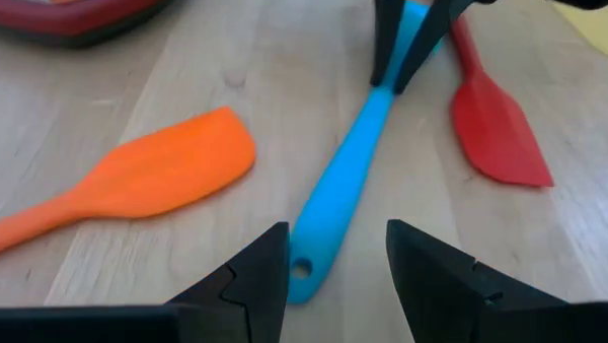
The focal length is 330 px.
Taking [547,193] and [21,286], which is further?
[547,193]

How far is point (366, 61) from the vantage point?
18.7cm

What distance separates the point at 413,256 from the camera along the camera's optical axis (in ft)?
0.276

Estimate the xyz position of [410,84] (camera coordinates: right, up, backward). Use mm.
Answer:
(59, 47, -179)

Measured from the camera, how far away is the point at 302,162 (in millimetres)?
143

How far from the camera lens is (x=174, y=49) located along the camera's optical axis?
0.176m

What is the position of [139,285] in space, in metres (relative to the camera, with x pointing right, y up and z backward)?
(-0.055, -0.038, -0.109)

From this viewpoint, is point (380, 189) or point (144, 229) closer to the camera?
point (144, 229)

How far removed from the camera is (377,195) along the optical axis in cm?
13.8

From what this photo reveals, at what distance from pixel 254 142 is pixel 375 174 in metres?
0.055

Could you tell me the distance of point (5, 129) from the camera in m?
0.137

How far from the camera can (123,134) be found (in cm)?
14.2

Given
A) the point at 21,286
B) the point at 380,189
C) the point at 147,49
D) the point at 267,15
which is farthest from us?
the point at 267,15

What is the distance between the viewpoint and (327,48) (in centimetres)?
19.0

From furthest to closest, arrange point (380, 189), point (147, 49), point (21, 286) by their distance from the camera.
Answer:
point (147, 49) > point (380, 189) > point (21, 286)

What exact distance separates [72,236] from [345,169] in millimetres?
103

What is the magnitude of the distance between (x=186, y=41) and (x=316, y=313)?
155 millimetres

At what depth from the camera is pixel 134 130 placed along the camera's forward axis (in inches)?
5.64

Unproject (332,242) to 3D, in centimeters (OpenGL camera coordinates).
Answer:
(1.0, -2.5, -11.6)

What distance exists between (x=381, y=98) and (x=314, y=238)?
0.083 meters

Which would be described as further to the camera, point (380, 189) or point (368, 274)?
point (380, 189)

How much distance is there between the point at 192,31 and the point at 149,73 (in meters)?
0.040

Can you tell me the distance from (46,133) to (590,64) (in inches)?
12.07
